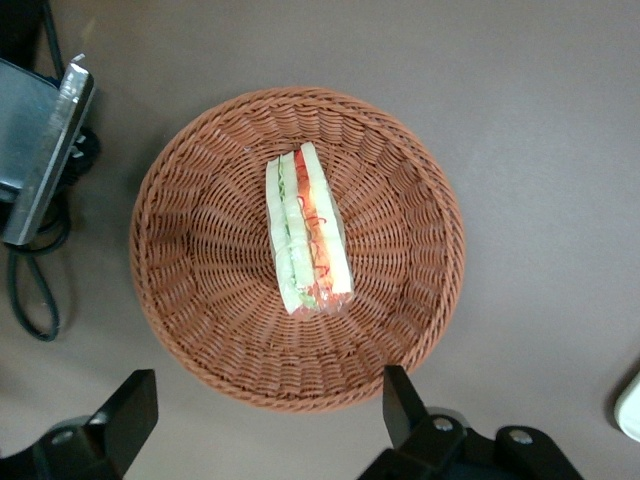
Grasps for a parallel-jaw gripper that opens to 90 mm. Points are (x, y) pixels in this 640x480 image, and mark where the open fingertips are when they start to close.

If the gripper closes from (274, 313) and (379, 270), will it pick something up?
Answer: Yes

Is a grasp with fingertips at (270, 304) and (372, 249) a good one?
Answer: Yes

